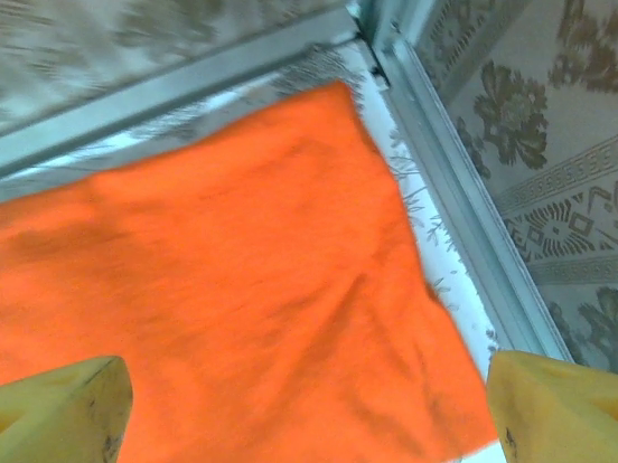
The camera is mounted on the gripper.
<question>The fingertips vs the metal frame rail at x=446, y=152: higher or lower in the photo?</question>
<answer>lower</answer>
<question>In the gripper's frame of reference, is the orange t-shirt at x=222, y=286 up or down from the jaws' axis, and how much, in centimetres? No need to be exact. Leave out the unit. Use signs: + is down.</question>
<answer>7</answer>
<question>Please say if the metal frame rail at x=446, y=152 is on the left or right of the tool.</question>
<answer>right</answer>
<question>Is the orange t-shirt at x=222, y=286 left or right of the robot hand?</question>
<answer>left</answer>
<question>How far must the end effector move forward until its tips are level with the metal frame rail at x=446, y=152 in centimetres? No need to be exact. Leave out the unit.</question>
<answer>23</answer>
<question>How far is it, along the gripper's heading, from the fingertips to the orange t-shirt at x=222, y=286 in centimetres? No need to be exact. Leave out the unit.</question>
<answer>13</answer>
